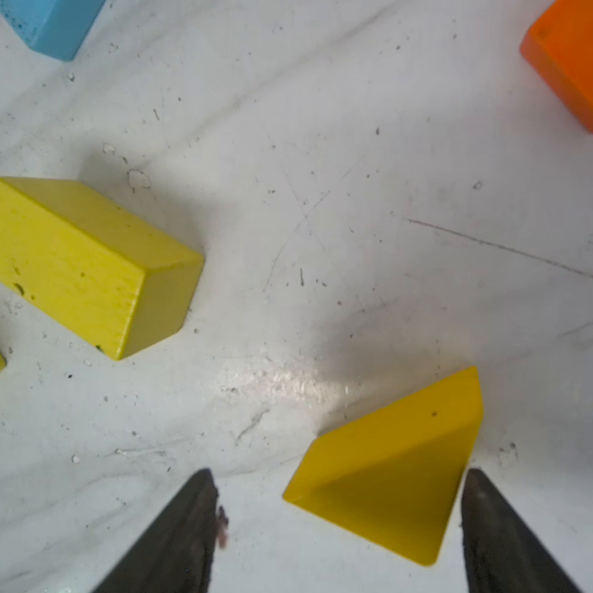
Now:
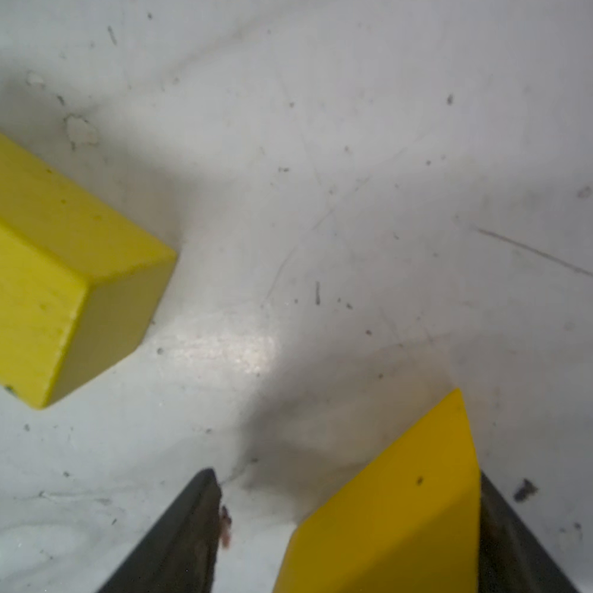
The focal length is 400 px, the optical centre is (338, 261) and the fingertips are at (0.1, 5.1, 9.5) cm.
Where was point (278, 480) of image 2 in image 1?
[285, 425]
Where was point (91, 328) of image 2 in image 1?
[149, 304]
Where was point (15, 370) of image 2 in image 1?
[102, 334]
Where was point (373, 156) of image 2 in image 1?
[331, 176]
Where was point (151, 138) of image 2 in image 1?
[183, 179]
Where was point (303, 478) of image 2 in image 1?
[303, 422]
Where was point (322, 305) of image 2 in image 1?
[305, 285]
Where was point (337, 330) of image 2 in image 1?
[318, 303]
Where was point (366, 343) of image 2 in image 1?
[339, 311]
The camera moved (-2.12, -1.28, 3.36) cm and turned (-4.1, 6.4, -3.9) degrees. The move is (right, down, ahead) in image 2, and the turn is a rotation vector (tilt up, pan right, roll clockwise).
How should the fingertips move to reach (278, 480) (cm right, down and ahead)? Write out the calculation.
In image 1: (285, 425)
Lens distortion: small
Corrected for the turn = (285, 425) rotated by (4.1, -6.4, 3.9) degrees = (231, 390)
Shift in y = 390 - 480 = -90 px
Pixels from centre = 390 - 261 = 129 px
Depth = (focal length · move down - pixels from centre · move ahead) / shift = (400 · (-1.28) - 129 · 3.36) / (-90) = (-512 - 433.44) / (-90) = -945.44 / (-90) = 10.5 cm
Right of the camera ≈ -1.6 cm
Down from the camera ≈ 5.4 cm
From the fingertips = (right, down, depth) - fingertips = (-1.6, 5.4, 10.5) - (0.1, 5.1, 9.5) = (-1.7, 0.3, 1.0) cm
Is that point where the fingertips would close? maybe
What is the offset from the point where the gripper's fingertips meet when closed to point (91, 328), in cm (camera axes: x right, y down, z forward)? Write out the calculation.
In image 1: (149, 304)
Lens distortion: small
Corrected for the turn = (149, 304) rotated by (4.1, -6.4, 3.9) degrees = (90, 262)
Shift in y = 262 - 328 = -66 px
Pixels from centre = 262 - 261 = 1 px
Depth = (focal length · move down - pixels from centre · move ahead) / shift = (400 · (-1.28) - 1 · 3.36) / (-66) = (-512 - 3.36) / (-66) = -515.36 / (-66) = 7.8 cm
Right of the camera = (x - centre x) · depth / focal length = (91 - 338) · 7.8 / 400 = -4.8 cm
Down from the camera = (y - centre y) · depth / focal length = (328 - 261) · 7.8 / 400 = 1.3 cm
From the fingertips = (right, down, depth) - fingertips = (-4.8, 1.3, 7.8) - (0.1, 5.1, 9.5) = (-4.9, -3.8, -1.7) cm
Is that point where the fingertips would close? no
